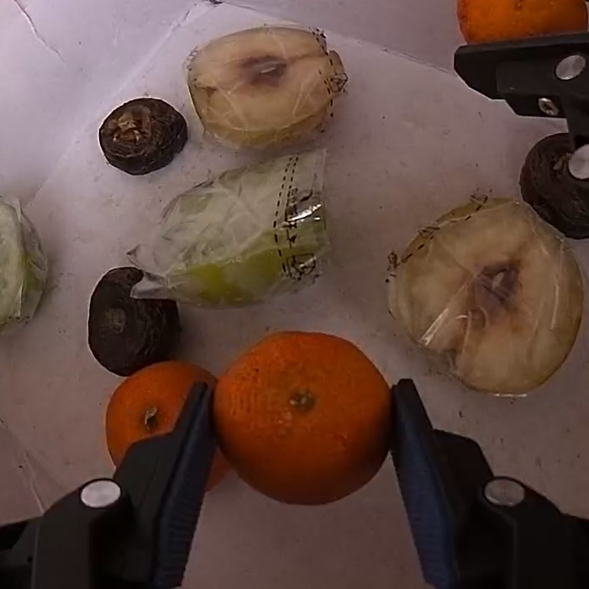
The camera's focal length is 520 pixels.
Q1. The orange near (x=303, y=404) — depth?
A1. ~10.2 cm

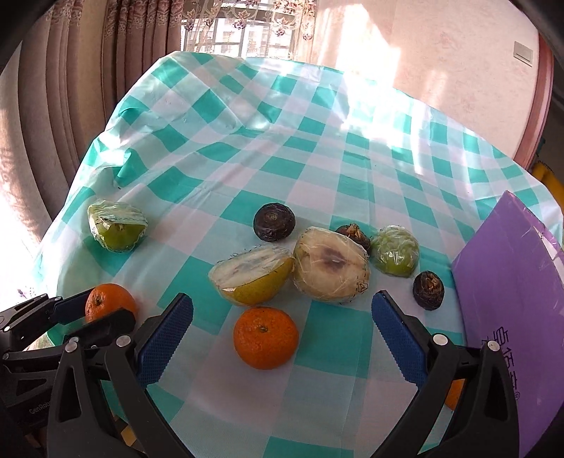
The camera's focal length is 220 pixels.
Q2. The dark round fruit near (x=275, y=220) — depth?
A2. ~19.4 cm

